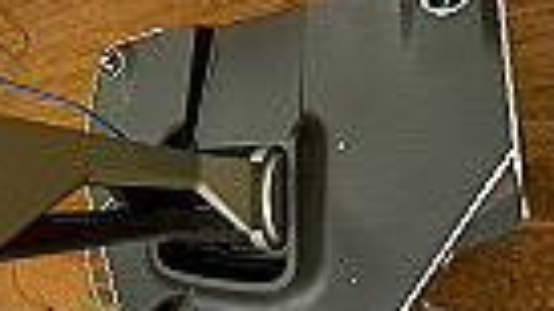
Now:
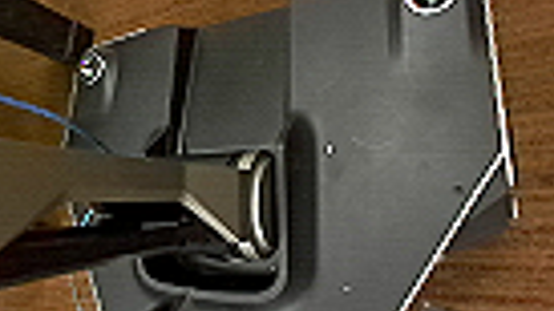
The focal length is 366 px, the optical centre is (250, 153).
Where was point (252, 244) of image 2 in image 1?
[263, 234]
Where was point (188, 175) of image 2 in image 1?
[202, 164]
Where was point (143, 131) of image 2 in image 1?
[160, 124]
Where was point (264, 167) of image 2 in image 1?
[276, 161]
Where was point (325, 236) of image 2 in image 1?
[333, 230]
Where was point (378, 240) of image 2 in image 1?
[384, 236]
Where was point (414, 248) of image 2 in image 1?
[420, 245]
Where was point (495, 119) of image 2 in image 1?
[506, 119]
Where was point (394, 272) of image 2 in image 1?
[399, 267]
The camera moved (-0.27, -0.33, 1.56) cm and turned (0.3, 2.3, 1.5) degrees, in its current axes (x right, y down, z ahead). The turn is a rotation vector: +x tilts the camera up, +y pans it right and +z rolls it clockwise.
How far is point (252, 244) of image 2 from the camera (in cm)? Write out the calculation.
Match in image 1: (263, 234)
Lens distortion: small
Corrected for the turn = (263, 234) rotated by (-0.3, -2.3, -1.5) degrees = (250, 236)
Disparity in y = 236 - 244 = -8 px, too small to triangulate
Depth: about 37.4 cm
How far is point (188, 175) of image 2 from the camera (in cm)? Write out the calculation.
Match in image 1: (202, 164)
Lens distortion: small
Corrected for the turn = (202, 164) rotated by (-0.3, -2.3, -1.5) degrees = (187, 167)
Disparity in y = 167 - 175 = -8 px, too small to triangulate
Depth: about 31.4 cm
